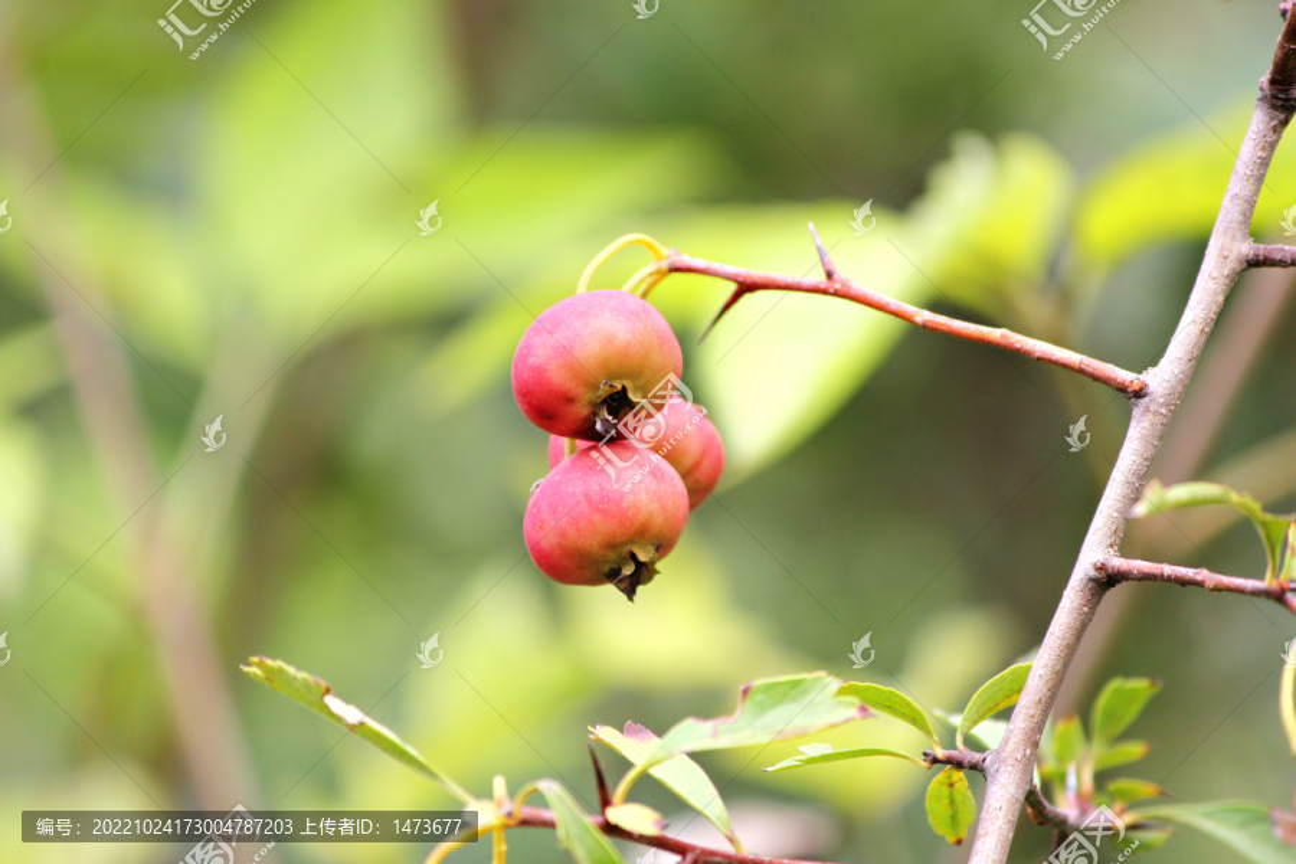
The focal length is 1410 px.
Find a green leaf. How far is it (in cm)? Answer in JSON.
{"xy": [766, 716], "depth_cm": 11.2}
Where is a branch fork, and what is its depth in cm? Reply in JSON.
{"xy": [900, 311], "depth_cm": 11.9}
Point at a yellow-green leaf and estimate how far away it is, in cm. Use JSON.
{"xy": [346, 714], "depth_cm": 11.7}
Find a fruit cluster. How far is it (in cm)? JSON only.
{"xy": [611, 441], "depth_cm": 13.7}
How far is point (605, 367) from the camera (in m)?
0.13
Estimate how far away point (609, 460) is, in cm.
13.4
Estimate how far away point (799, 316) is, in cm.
19.6
